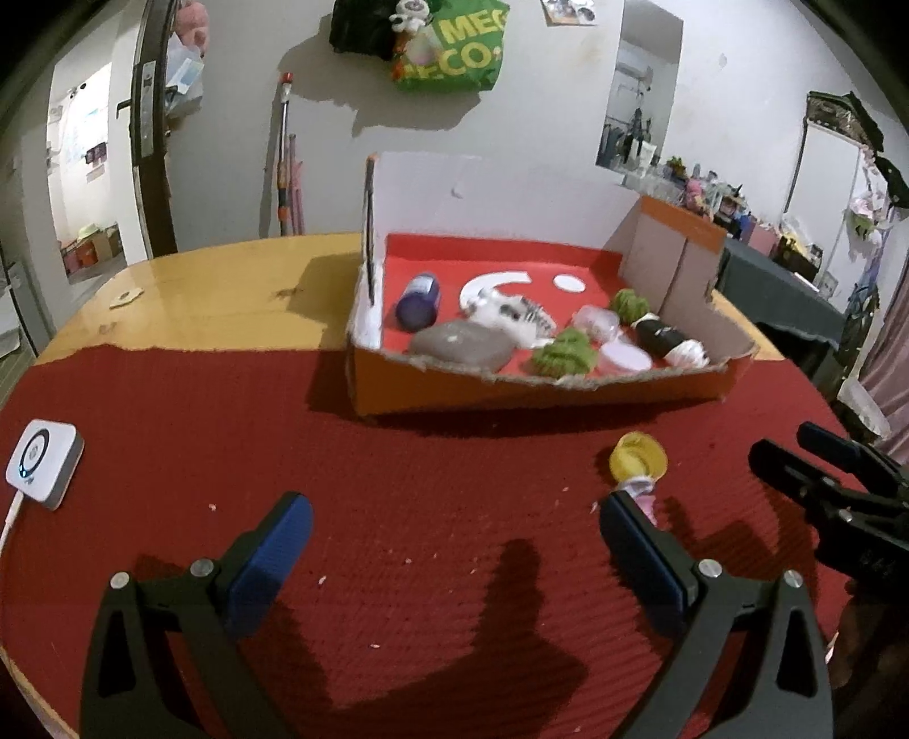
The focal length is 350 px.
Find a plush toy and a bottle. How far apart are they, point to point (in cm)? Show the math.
Plush toy: pixel (514, 313), depth ≈ 24.1 cm
Bottle: pixel (418, 299), depth ≈ 21.1 cm
Offset in the image plane ≈ 6.5 cm
Depth offset = 24.1 - 21.1 = 3.0 cm
Distance = sqrt(offset in the image plane^2 + depth offset^2) = sqrt(6.5^2 + 3.0^2) = 7.2 cm
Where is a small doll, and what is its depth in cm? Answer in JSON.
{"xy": [636, 465], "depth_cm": 16.2}
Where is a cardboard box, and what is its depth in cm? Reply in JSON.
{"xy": [511, 391], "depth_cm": 15.4}
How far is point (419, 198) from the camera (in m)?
0.278
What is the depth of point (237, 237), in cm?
106.9
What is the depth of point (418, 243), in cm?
30.3
